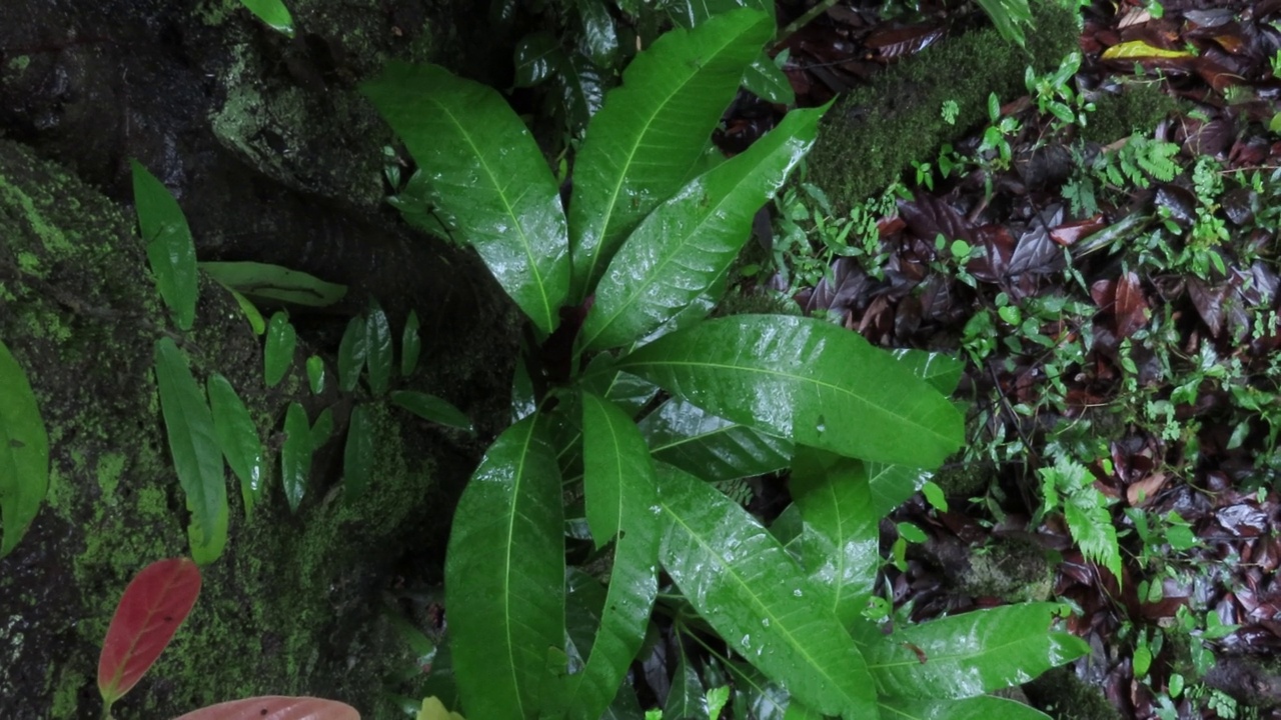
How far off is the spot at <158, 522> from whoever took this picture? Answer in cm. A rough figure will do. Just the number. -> 79
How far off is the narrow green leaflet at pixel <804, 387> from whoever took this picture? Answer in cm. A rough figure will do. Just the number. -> 92
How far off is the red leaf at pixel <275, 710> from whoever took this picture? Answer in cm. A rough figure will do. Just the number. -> 67
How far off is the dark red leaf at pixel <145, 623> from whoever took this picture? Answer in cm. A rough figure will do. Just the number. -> 67
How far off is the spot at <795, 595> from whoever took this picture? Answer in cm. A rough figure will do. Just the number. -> 100
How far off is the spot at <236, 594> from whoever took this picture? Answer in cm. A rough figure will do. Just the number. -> 89
